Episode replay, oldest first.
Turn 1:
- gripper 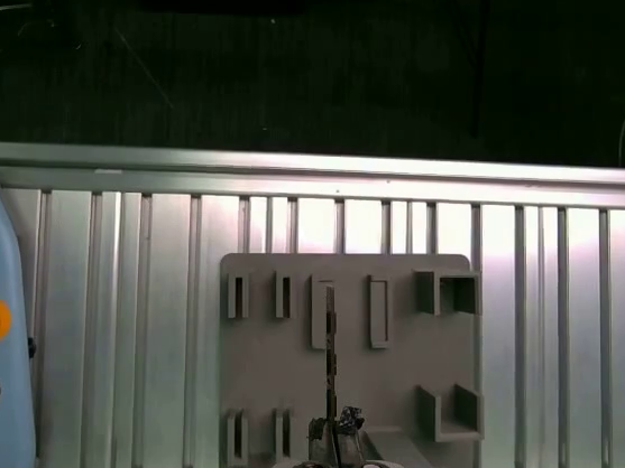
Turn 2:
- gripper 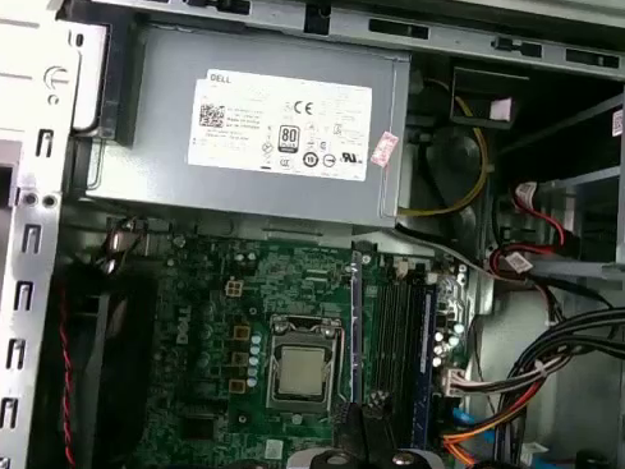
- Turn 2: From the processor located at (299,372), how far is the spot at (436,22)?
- 0.251 m.
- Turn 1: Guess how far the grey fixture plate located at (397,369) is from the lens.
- 0.358 m.
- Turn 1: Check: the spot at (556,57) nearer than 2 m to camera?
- Yep.
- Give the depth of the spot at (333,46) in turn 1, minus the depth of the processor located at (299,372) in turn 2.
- 0.823 m.
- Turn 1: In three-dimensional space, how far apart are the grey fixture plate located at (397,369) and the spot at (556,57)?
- 1.247 m.
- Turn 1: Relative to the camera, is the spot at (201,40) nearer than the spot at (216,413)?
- Nope.
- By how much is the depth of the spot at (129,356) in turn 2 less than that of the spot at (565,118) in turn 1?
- 0.972 m.
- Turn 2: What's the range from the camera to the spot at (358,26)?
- 0.229 m.
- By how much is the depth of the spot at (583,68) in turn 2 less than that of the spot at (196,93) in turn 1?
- 0.910 m.
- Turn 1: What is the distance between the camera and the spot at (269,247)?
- 0.363 m.
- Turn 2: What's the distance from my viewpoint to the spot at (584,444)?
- 0.406 m.
